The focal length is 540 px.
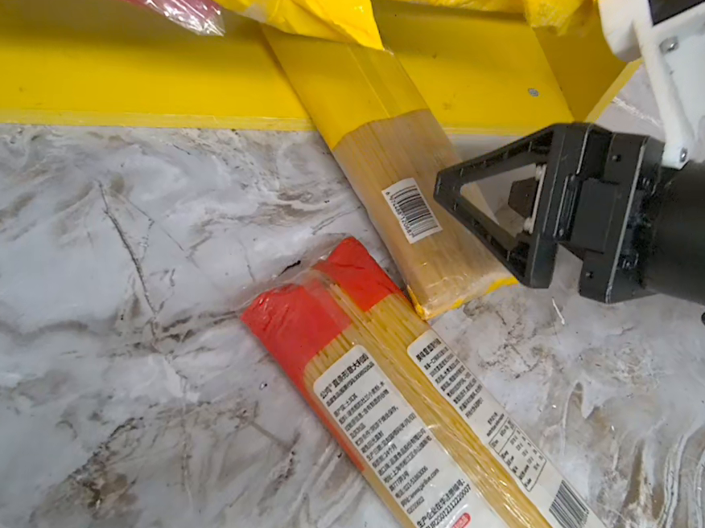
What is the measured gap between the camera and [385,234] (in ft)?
1.120

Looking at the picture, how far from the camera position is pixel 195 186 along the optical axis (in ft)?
1.148

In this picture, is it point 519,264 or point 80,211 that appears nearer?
point 519,264

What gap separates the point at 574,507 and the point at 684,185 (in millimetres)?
162

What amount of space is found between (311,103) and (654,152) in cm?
23.1

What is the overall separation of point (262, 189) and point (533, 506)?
238 millimetres

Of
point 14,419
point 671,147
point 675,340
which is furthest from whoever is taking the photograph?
point 675,340

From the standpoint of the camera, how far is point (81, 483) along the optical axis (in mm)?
259

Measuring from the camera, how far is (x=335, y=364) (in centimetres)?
28.5

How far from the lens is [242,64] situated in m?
0.392

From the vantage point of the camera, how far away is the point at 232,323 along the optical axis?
0.312m

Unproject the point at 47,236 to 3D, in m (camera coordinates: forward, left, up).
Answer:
(0.312, 0.172, 0.014)

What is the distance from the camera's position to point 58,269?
30.5cm

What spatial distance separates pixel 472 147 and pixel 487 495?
25.0 cm

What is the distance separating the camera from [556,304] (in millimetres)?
368

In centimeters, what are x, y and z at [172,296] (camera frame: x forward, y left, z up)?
(31.2, 10.2, -1.8)

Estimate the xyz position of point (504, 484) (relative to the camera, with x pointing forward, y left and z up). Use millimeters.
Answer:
(270, -77, -104)

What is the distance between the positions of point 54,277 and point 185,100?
0.136 m

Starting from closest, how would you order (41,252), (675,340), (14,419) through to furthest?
(14,419) → (41,252) → (675,340)

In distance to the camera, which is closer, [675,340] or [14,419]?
[14,419]

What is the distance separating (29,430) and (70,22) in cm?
25.5

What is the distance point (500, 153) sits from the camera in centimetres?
25.0

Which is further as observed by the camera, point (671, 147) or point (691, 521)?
point (691, 521)
